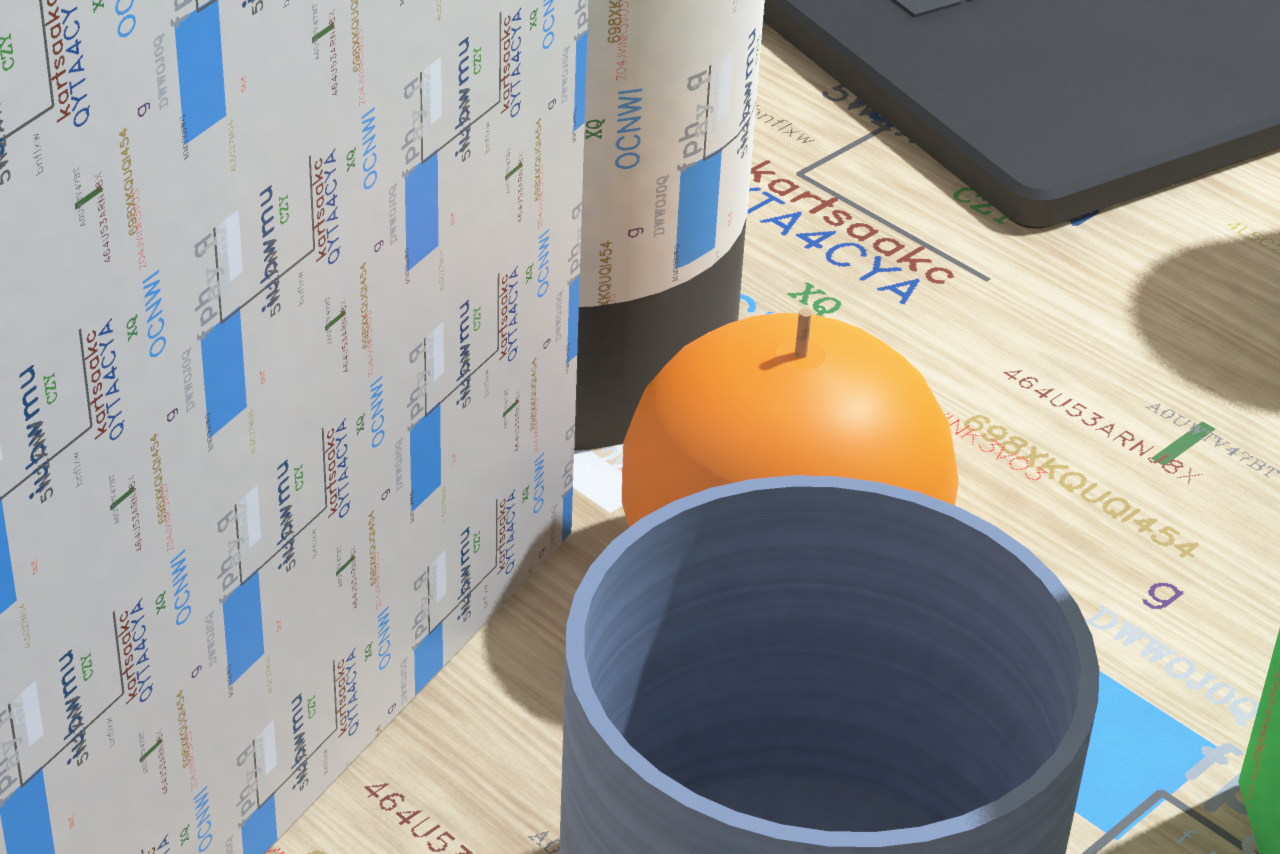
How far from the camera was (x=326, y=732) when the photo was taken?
1.586 feet

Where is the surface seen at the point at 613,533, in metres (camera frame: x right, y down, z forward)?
(-0.006, 0.023, 0.555)

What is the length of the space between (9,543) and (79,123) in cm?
6.4

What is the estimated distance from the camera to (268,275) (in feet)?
1.339

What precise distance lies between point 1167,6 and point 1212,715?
0.271m

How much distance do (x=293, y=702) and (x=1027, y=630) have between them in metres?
0.133

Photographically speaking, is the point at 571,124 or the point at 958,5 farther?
the point at 958,5

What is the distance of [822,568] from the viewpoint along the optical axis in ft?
1.514

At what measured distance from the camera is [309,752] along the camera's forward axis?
0.480 meters

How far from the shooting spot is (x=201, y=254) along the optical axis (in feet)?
1.277

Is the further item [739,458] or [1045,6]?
[1045,6]

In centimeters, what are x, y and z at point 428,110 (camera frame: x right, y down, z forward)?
(-3.6, -5.4, 43.4)

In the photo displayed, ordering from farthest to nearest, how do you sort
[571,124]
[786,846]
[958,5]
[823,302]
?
[958,5]
[823,302]
[571,124]
[786,846]

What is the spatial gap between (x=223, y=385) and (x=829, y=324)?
15.0 centimetres

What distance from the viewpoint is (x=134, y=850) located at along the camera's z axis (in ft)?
1.429

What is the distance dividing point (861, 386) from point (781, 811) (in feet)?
0.273

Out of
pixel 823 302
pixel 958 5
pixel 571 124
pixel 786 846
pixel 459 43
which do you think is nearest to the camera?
pixel 786 846

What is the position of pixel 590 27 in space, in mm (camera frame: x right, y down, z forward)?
(-10, -79, 508)

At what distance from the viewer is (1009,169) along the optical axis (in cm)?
65.2

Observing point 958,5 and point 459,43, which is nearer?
point 459,43

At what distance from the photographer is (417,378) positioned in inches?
18.32

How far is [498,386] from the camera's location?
496 mm

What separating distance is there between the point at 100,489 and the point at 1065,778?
15.6 centimetres
